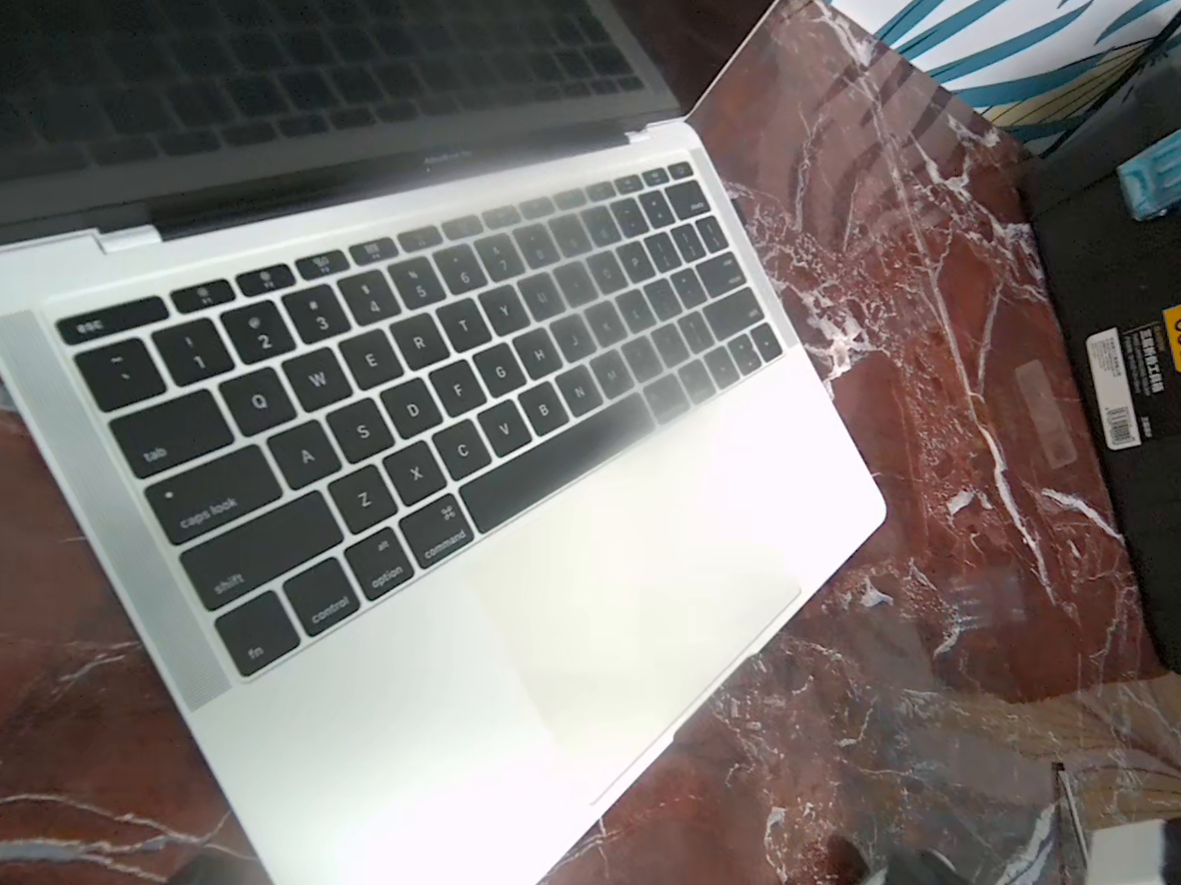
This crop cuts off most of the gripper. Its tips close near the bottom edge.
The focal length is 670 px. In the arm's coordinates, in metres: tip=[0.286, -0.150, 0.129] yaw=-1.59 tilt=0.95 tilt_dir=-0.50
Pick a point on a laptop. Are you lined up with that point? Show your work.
Laptop: pixel (370, 299)
Where the gripper would land if lowered vertically: (342, 816)
Gap right in the picture ≈ -0.006 m, ignoring height (the point only appears right of the landing spot because of the viewpoint)
Gap up in the picture ≈ 0.148 m
Picture right, in the arm's axes = (cos(yaw), sin(yaw)) = (cos(-1.59), sin(-1.59)) = (-0.019, -1.000)
Picture up, in the arm's axes = (-sin(yaw), cos(yaw)) = (1.000, -0.019)
Move = gap right × picture right + gap up × picture up = -0.006 × (-0.019, -1.000) + 0.148 × (1.000, -0.019) = (0.148, 0.003) m
New position = tip + move = (0.286, -0.150) + (0.148, 0.003) = (0.434, -0.147) m
Length of the move = √(0.148² + 0.003²) = 0.148 m
Lined up (within 0.02 m)? 0.148 ≥ 0.02, so no
